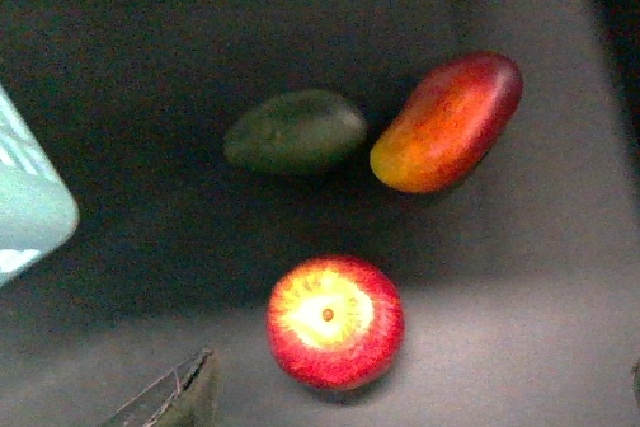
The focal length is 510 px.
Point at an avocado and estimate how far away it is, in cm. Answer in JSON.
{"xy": [296, 134], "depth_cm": 33.2}
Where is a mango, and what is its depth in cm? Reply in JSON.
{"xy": [445, 121], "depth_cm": 32.8}
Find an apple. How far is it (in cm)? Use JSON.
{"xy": [334, 322], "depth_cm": 27.2}
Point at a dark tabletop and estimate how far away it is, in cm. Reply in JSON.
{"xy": [575, 324], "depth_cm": 33.7}
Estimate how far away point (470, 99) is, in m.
0.332
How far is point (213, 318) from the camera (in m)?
0.341
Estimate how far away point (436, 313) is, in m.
0.340
